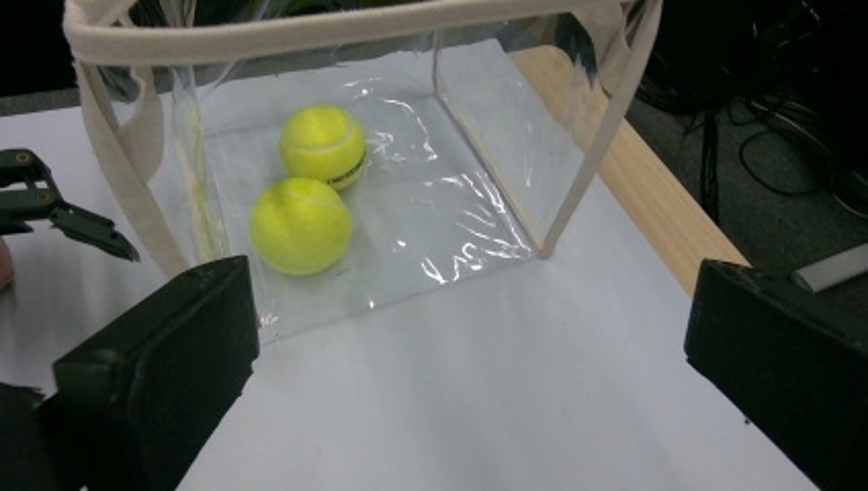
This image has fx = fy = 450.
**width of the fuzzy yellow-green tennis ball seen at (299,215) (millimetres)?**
Looks like 63 millimetres.

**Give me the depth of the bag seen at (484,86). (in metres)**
0.46 metres, roughly.

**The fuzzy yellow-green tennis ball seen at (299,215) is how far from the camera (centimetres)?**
Roughly 28 centimetres from the viewpoint.

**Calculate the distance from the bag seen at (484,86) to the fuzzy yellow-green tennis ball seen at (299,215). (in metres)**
Looks like 0.26 metres.

